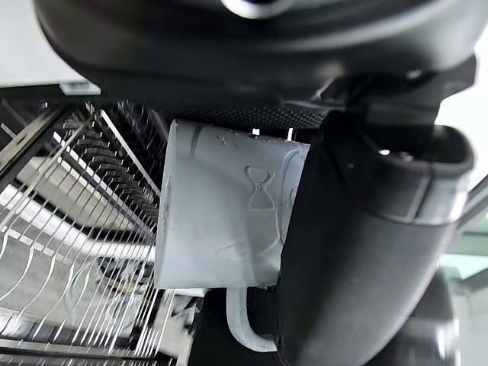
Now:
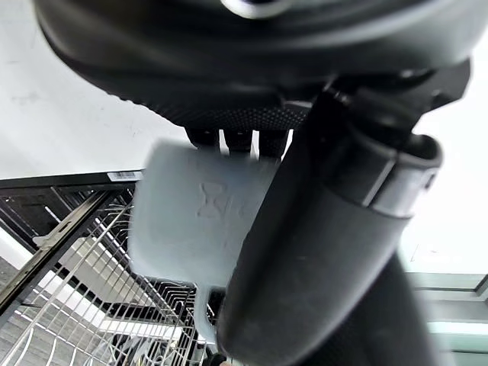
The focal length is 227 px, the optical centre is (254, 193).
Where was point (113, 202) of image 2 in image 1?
[70, 117]
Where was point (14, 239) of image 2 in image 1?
out of view
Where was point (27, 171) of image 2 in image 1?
out of view
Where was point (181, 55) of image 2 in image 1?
on the gripper
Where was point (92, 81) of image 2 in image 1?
on the gripper
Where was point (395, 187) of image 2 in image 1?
moved
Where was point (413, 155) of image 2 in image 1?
on the gripper
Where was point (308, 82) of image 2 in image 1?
on the gripper
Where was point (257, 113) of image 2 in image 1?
on the gripper
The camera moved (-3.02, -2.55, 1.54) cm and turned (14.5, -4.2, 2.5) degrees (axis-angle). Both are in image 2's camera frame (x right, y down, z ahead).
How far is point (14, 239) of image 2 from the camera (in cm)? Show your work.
Same point in image 1: out of view, so can't triangulate
Depth by eye ≈ 51.6 cm
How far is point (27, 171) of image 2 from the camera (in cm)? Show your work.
Same point in image 1: out of view, so can't triangulate
Depth by eye ≈ 37.1 cm
